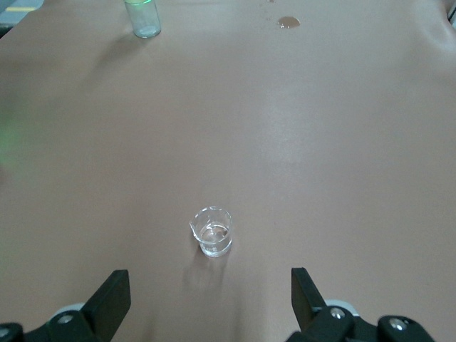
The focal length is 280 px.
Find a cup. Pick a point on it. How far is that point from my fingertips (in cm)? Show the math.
Where the fingertips would meet: at (211, 272), depth ≈ 16.4 cm
Cup: at (211, 226), depth ≈ 40.3 cm
Forward = object depth - fingertip depth = 40.3 - 16.4 = 23.9 cm
Right of the fingertips ≈ -1.6 cm
Down from the fingertips ≈ 1.9 cm
Total distance = √(forward² + right² + down²) = √(23.9² + (-1.6)² + 1.9²) = 24.0 cm
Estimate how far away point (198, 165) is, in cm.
46.8
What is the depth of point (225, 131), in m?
0.51
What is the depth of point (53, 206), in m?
0.44
